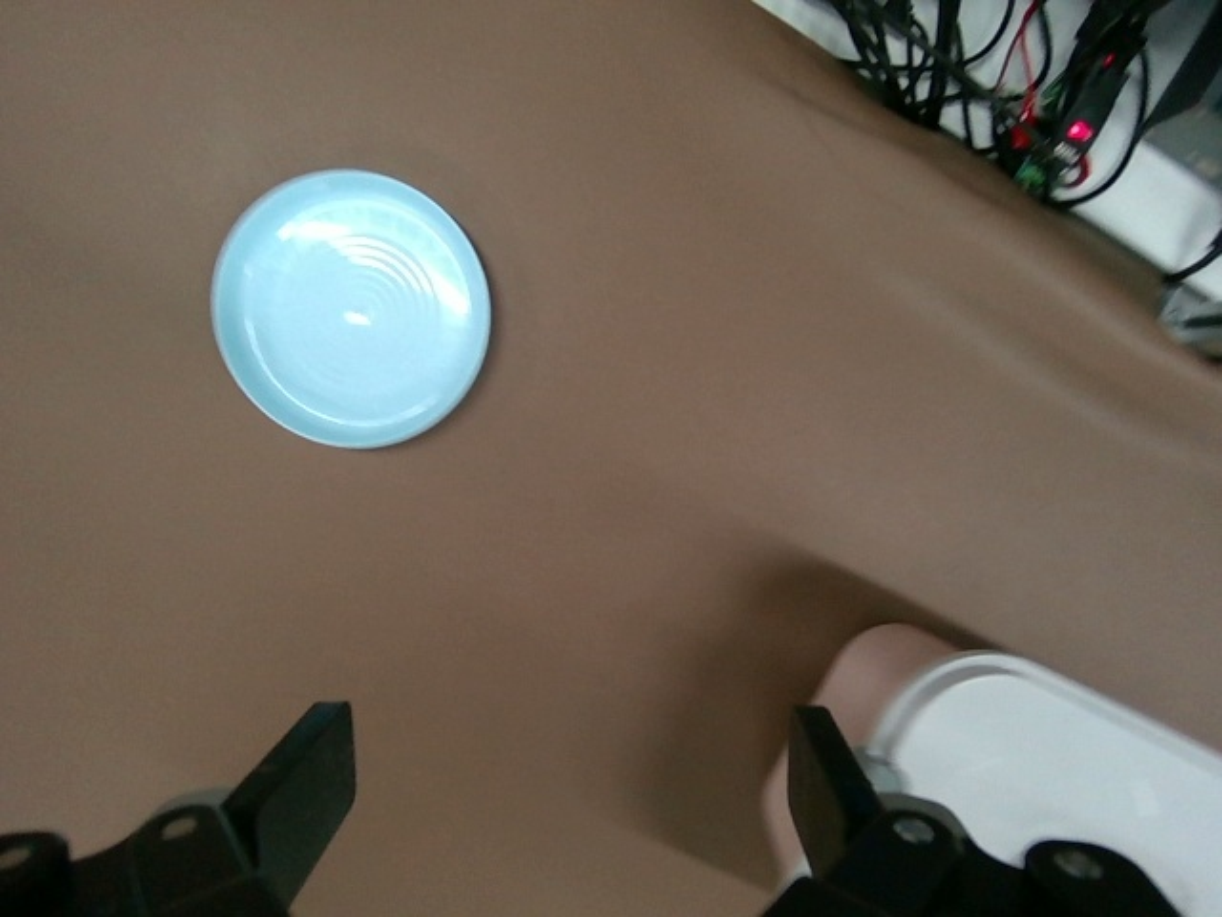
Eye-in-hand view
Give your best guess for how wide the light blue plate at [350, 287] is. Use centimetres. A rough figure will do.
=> Roughly 19 centimetres
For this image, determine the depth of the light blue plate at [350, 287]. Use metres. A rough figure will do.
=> Roughly 0.51 metres
